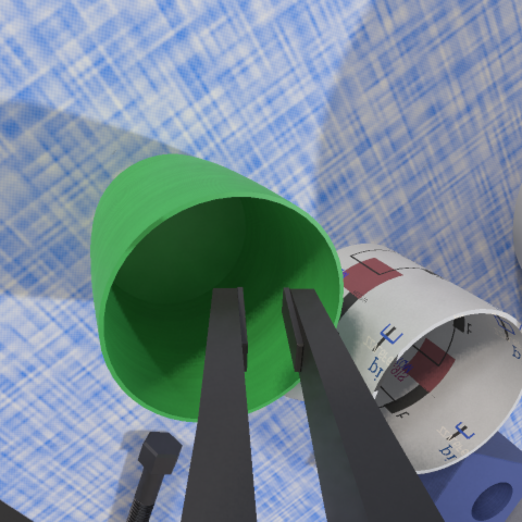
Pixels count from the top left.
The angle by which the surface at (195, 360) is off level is 88 degrees.
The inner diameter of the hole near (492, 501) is 1 inch.
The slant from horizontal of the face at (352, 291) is 90 degrees.
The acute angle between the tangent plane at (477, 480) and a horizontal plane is 0 degrees.
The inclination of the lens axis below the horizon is 59 degrees.
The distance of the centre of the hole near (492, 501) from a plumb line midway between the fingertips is 10 inches.
